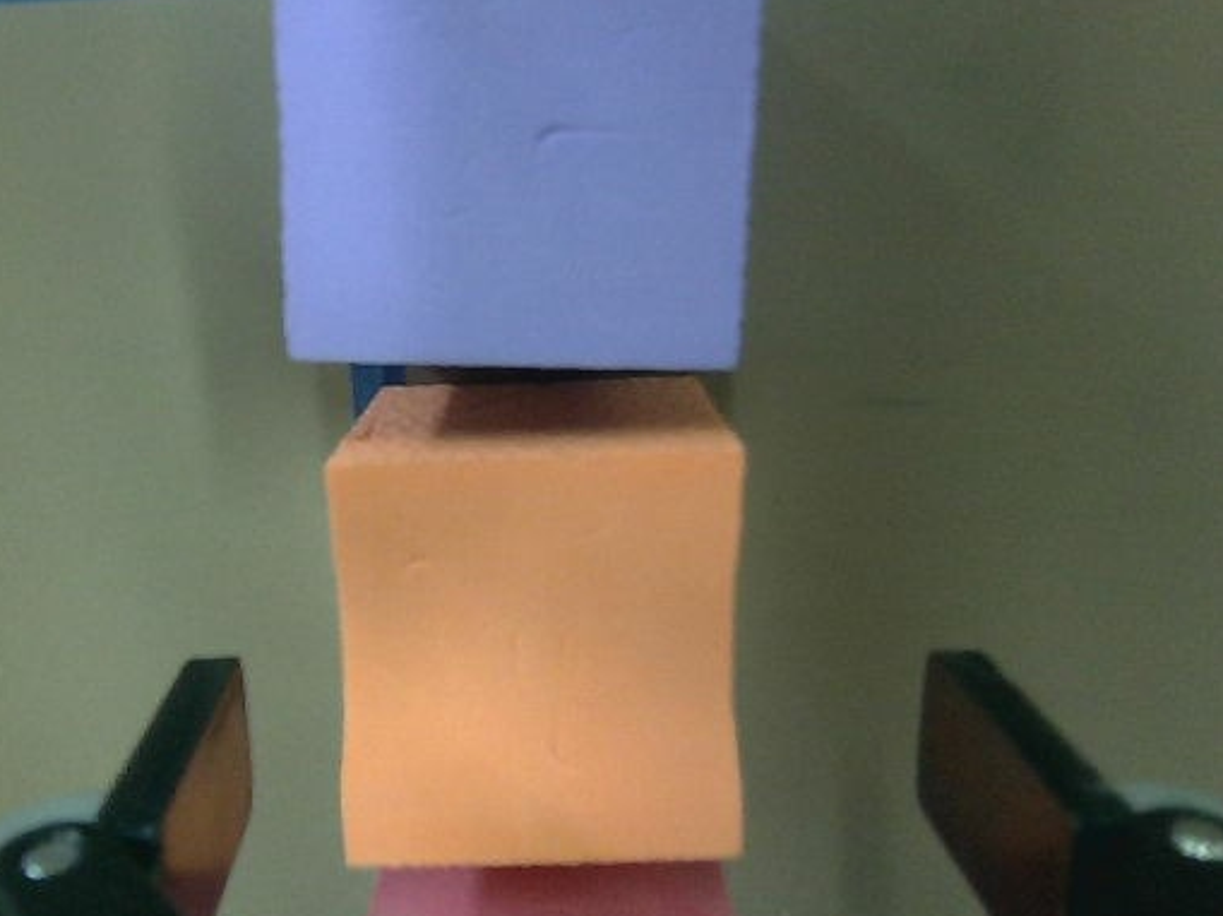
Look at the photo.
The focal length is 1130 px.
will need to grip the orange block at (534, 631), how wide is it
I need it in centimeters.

Close to 5.4 centimeters.

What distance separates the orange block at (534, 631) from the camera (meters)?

Close to 0.156 meters.

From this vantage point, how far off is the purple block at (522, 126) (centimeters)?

I'd estimate 13.9 centimeters.

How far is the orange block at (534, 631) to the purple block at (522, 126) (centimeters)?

roughly 6.8 centimeters

